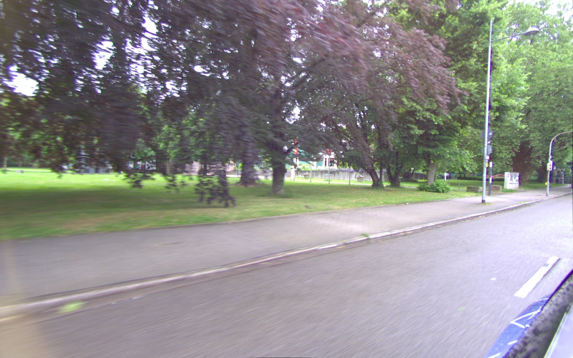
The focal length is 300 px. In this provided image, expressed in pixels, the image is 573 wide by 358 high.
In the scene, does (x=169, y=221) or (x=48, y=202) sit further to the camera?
(x=48, y=202)

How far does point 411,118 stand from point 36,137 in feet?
70.3

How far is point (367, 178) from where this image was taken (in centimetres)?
4533

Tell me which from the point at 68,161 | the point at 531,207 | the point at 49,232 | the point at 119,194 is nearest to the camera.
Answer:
the point at 49,232

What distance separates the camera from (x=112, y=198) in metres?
11.4

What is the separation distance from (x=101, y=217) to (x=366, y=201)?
10.2m

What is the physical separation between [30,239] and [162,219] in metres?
2.73

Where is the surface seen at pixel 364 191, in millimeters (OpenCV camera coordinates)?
(5377, 1049, 19563)

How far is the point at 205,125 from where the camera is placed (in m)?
8.89

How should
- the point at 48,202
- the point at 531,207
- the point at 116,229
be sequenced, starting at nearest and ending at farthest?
the point at 116,229, the point at 48,202, the point at 531,207

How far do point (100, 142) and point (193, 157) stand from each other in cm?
324

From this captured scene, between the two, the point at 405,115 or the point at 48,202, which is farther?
the point at 405,115

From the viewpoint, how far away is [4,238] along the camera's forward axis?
17.4 feet

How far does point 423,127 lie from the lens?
21258mm

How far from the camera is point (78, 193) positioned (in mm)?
12648

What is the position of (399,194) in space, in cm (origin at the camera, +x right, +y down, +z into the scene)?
(703, 111, 1780)

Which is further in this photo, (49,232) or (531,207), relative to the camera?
(531,207)

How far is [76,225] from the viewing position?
257 inches

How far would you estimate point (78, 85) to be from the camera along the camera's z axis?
4.99 metres

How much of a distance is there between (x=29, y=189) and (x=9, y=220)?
951cm

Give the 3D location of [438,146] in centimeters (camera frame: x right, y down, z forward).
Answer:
(1098, -201, 2084)

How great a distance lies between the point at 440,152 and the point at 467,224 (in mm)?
12983

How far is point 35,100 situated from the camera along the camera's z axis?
42.4ft
